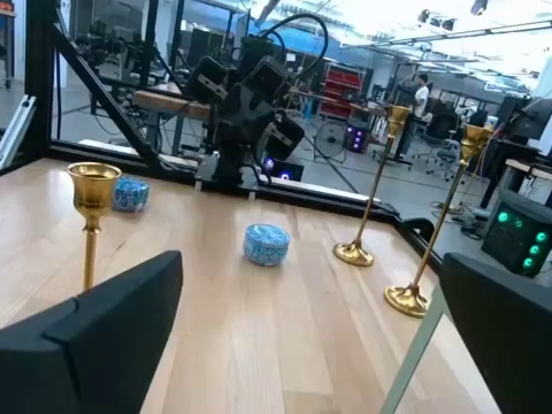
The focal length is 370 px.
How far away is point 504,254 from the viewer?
3.247m

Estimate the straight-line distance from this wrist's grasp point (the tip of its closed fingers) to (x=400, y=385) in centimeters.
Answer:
21.5

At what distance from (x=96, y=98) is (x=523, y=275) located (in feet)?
11.621

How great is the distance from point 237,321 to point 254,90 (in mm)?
352

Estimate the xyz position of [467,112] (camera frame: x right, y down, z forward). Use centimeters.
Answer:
(229.4, -113.5, 441.0)

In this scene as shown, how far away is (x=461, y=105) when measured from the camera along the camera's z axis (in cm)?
444.7

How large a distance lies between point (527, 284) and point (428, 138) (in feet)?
16.817

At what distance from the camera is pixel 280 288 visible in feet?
1.518

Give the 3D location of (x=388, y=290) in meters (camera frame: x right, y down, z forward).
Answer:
(0.153, 0.114, 0.508)

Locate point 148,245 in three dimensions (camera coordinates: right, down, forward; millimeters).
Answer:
(-165, 50, 486)

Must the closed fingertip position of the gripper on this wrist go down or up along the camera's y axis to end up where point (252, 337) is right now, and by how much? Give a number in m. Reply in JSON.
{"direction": "down", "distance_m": 0.110}

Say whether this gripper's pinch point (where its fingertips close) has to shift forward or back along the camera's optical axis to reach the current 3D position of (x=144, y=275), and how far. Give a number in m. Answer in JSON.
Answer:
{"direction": "back", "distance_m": 0.023}

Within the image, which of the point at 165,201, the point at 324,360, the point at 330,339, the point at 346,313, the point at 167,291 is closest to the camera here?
the point at 167,291

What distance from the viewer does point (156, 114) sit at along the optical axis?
2.010 meters

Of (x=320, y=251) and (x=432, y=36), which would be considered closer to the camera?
(x=320, y=251)

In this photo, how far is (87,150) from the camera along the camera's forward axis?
0.749 meters

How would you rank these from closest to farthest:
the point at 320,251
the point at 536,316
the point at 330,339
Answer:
the point at 536,316, the point at 330,339, the point at 320,251

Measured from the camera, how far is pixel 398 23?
4.322 meters

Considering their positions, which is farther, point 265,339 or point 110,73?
point 110,73

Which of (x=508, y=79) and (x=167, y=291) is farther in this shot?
(x=508, y=79)

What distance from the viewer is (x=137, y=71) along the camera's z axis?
2163 mm

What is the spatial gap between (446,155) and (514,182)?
1.267 metres

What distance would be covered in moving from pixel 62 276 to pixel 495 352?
406 millimetres

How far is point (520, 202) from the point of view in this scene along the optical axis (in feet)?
10.506

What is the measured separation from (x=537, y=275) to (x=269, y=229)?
3433 mm

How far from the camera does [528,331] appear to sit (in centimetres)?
7.4

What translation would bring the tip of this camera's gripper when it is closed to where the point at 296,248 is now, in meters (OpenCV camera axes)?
(0.019, 0.047, 0.473)
